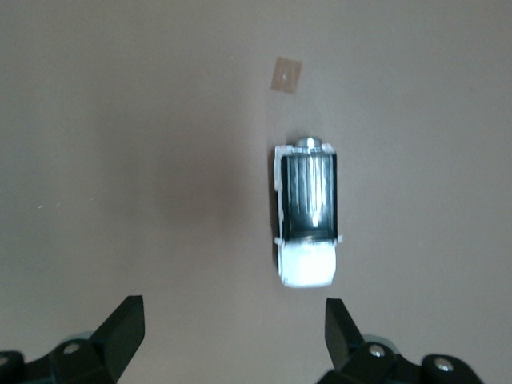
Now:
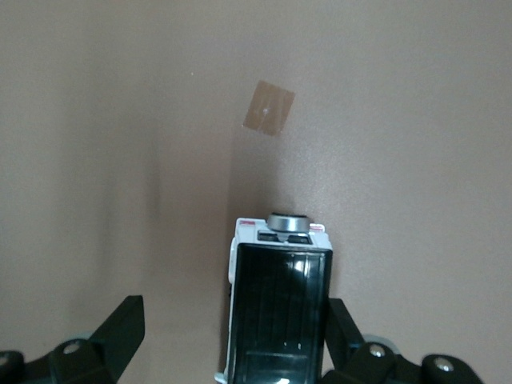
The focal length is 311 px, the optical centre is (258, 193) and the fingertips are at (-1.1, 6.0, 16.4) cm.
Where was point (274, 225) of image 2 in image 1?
[300, 144]
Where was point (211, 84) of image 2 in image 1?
[245, 63]
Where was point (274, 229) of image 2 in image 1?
[300, 146]
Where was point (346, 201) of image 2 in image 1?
[344, 131]
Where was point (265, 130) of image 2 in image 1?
[285, 90]
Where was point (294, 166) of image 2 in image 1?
[306, 112]
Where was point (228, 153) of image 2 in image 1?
[262, 108]
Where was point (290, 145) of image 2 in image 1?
[303, 98]
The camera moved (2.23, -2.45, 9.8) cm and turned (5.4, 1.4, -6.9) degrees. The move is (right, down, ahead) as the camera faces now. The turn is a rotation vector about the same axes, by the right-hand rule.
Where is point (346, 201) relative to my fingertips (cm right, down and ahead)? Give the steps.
Match in image 1: (344, 131)
Lens distortion: small
Corrected for the turn = (344, 131) rotated by (-5.4, -1.4, 6.9) degrees = (340, 171)
Shift in y = 171 - 201 = -30 px
Pixels from centre = 171 - 193 = -22 px
Depth = (focal length × move down - pixels from centre × move ahead) / shift = (311 × (-2.45) - (-22) × 9.8) / (-30) = (-761.95 - (-215.6)) / (-30) = -546.35 / (-30) = 18.2 cm
Right of the camera = (x - centre x) × depth / focal length = (346 - 258) × 18.2 / 311 = 5.1 cm
Down from the camera = (y - centre y) × depth / focal length = (201 - 193) × 18.2 / 311 = 0.5 cm
Offset = (right, down, depth) - fingertips = (5.1, 0.5, 18.2) - (-1.1, 6.0, 16.4) = (6.2, -5.5, 1.8) cm
Between the fingers? no
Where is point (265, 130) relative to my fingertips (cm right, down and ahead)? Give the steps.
Match in image 1: (285, 90)
Lens distortion: small
Corrected for the turn = (285, 90) rotated by (-5.4, -1.4, 6.9) degrees = (287, 125)
Shift in x = 287 - 265 = 22 px
Pixels from centre = 287 - 258 = 29 px
Depth = (focal length × move right - pixels from centre × move ahead) / shift = (311 × 2.23 - 29 × 9.8) / 22 = (693.53 - 284.2) / 22 = 409.33 / 22 = 18.6 cm
Right of the camera = (x - centre x) × depth / focal length = (265 - 258) × 18.6 / 311 = 0.4 cm
Down from the camera = (y - centre y) × depth / focal length = (130 - 193) × 18.6 / 311 = -3.8 cm
Offset = (right, down, depth) - fingertips = (0.4, -3.8, 18.6) - (-1.1, 6.0, 16.4) = (1.5, -9.8, 2.2) cm
Between the fingers? no
